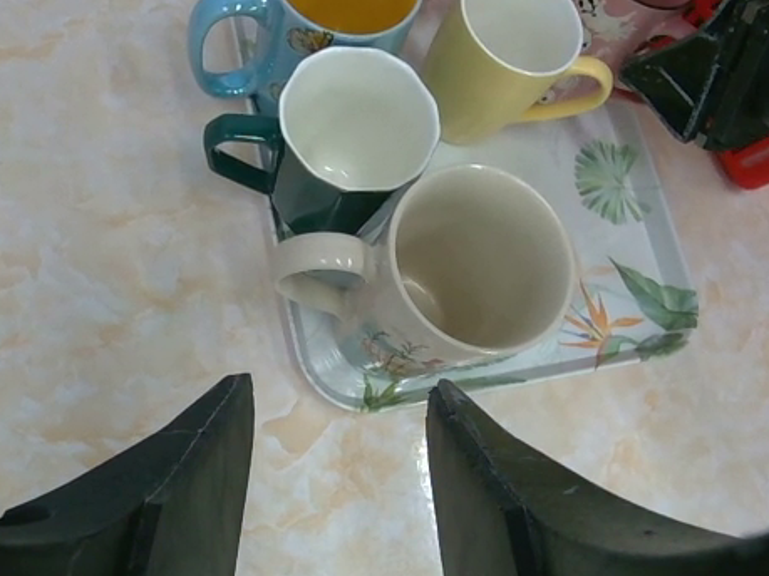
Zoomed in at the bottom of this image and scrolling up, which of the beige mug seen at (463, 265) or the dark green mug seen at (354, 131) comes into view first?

the beige mug

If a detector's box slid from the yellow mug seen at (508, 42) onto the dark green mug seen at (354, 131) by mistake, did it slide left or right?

left

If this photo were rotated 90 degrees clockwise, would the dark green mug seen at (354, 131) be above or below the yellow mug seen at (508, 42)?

above

